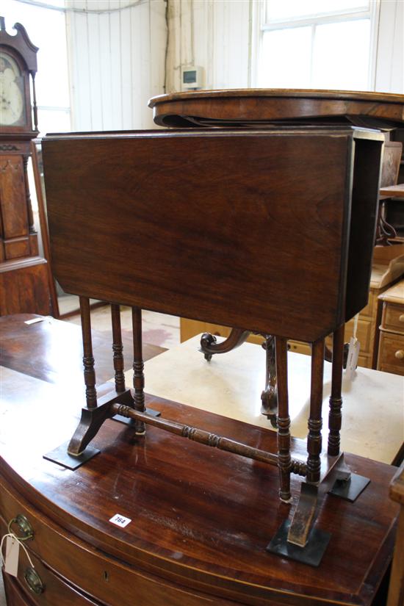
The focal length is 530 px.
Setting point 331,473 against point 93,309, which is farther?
point 93,309

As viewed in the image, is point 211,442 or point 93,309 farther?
point 93,309

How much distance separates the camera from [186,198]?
91cm

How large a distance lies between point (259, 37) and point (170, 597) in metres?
4.20

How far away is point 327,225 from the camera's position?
2.54ft

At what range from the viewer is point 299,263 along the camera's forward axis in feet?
2.69

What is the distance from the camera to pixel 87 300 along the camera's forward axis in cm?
118

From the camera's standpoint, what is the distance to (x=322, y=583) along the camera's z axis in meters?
0.82

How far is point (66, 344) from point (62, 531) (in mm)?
1049

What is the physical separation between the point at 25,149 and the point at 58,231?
2.39 m

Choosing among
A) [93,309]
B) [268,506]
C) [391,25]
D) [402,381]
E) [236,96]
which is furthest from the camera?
[93,309]

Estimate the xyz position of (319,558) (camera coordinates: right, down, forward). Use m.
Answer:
(0.19, 0.42, 0.87)

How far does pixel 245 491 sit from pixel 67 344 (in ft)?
3.79

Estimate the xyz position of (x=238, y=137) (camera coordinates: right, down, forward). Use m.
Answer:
(0.06, -0.26, 0.82)

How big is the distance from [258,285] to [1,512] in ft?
2.98

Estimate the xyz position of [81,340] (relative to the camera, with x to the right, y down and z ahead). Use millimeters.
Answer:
(-474, 147, 2080)

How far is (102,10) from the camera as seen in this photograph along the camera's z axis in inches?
164

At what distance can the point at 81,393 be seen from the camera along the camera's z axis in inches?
61.5

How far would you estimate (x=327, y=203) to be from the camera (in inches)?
30.2

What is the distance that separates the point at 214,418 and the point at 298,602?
1.87ft

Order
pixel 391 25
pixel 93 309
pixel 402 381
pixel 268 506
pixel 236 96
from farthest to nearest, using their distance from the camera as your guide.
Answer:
1. pixel 93 309
2. pixel 391 25
3. pixel 402 381
4. pixel 268 506
5. pixel 236 96

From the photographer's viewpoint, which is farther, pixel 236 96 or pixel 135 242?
pixel 135 242

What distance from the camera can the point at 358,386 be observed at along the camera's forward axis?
1.65 m
